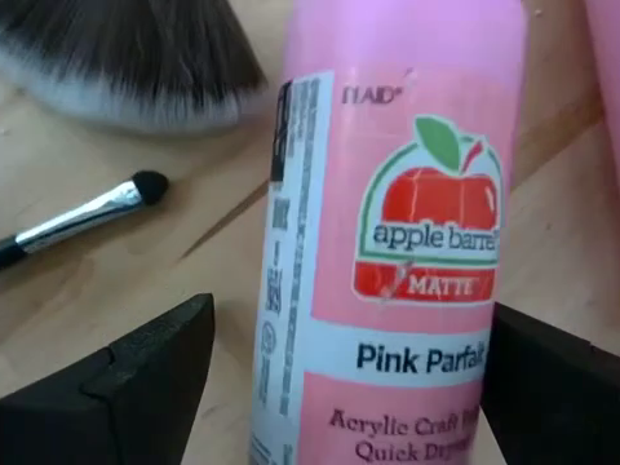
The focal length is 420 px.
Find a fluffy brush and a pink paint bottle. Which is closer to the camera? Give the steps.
Fluffy brush: pixel (140, 65), depth ≈ 9.4 cm
Pink paint bottle: pixel (401, 94), depth ≈ 6.6 cm
Compare the depths: 6.6 < 9.4
Answer: pink paint bottle
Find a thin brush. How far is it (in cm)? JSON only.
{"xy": [140, 193], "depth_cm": 10.4}
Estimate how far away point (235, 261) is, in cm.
11.3
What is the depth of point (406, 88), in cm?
6.6
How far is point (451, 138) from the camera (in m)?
0.068
